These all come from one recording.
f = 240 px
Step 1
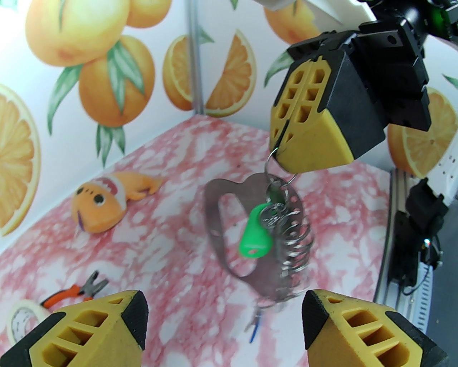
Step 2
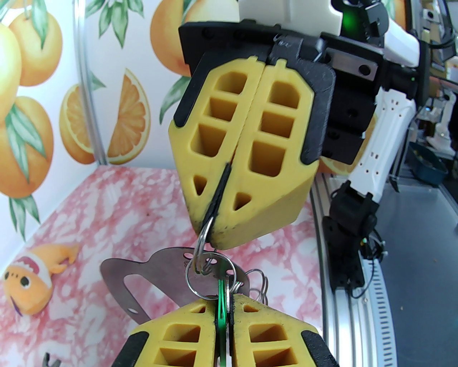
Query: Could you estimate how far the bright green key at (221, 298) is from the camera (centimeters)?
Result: 7.9
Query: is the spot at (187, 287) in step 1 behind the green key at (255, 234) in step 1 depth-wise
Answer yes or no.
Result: Yes.
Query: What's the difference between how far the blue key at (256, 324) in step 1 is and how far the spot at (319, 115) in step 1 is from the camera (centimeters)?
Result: 19.9
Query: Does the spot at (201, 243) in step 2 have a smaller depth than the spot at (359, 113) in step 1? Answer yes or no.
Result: Yes.
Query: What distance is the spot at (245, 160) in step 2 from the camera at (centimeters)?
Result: 7.3
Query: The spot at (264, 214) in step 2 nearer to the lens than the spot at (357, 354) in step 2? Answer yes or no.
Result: Yes.
